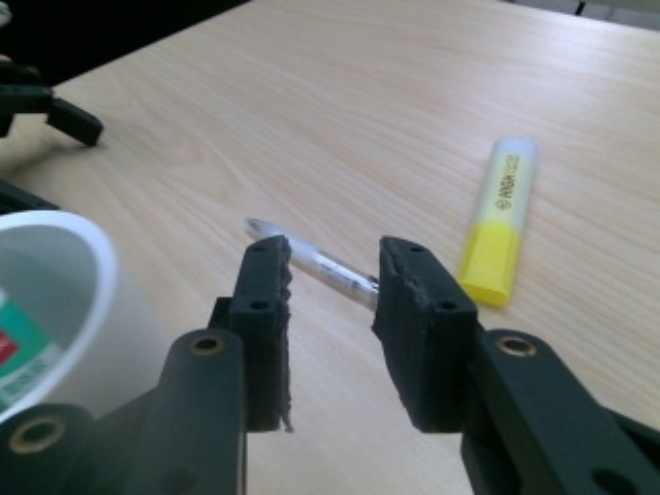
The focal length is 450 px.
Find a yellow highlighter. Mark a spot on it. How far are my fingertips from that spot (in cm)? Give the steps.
Where the fingertips would meet: at (329, 273), depth ≈ 11.2 cm
Yellow highlighter: at (489, 256), depth ≈ 21.3 cm
Forward = object depth - fingertip depth = 21.3 - 11.2 = 10.1 cm
Right of the fingertips ≈ 8.4 cm
Down from the fingertips ≈ -0.2 cm
Distance = √(forward² + right² + down²) = √(10.1² + 8.4² + (-0.2)²) = 13.1 cm
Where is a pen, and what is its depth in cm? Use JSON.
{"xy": [357, 283], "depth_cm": 22.1}
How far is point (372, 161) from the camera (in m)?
0.298
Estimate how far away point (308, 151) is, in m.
0.316
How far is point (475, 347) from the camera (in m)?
0.072
